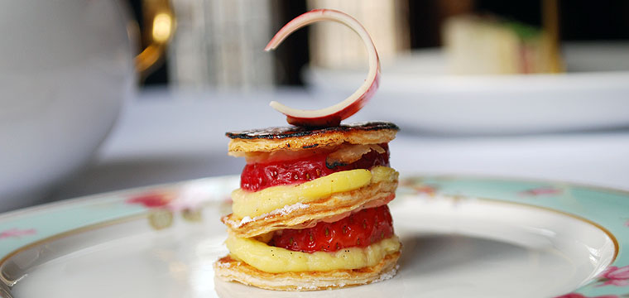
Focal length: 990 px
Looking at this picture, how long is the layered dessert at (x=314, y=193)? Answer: ~3.2 inches
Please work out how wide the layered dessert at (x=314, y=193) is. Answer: ~1.7 inches
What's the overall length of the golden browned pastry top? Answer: ~1.9 inches
